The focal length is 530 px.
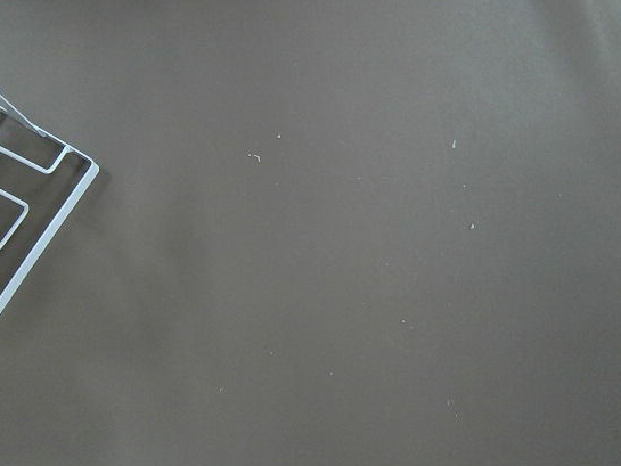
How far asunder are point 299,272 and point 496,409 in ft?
0.594

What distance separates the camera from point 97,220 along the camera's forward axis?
1.352 ft

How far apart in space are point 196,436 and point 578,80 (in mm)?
430

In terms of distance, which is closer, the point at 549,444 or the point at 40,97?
the point at 549,444

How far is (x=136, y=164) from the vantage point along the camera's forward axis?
42.4 centimetres

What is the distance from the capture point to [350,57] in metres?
0.458

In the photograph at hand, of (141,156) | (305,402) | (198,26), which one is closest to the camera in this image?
(305,402)

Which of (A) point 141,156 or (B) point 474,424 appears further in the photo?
(A) point 141,156

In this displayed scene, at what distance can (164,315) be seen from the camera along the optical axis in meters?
0.400

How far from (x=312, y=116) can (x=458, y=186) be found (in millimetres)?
133

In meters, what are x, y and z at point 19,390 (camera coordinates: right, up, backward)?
(-0.215, -0.116, -0.381)

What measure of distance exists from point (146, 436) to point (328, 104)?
0.977 ft

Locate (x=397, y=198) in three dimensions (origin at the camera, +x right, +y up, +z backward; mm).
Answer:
(70, 28, -434)

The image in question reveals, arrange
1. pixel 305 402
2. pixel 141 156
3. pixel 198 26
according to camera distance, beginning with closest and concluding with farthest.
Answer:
pixel 305 402 < pixel 141 156 < pixel 198 26

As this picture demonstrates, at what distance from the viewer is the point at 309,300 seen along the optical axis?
411 mm

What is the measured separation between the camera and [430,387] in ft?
1.323

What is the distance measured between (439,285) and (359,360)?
0.284 feet

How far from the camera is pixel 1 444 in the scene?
37.2cm

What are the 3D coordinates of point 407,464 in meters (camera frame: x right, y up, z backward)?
(0.071, -0.171, -0.390)

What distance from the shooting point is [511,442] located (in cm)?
39.9

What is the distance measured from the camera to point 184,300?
40.4cm

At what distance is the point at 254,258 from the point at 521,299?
0.212 metres

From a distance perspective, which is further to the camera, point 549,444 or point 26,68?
point 26,68
